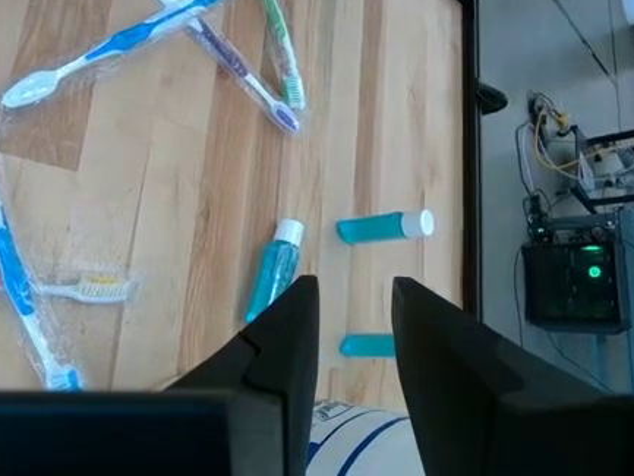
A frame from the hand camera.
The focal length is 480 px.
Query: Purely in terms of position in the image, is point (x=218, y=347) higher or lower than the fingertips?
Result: lower
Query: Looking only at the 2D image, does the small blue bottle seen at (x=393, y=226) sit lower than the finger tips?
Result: no
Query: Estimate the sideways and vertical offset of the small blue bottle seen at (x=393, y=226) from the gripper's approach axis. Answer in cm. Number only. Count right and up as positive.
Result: (+6.2, -10.2)
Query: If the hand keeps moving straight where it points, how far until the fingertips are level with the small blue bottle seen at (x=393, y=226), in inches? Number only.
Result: 11.6
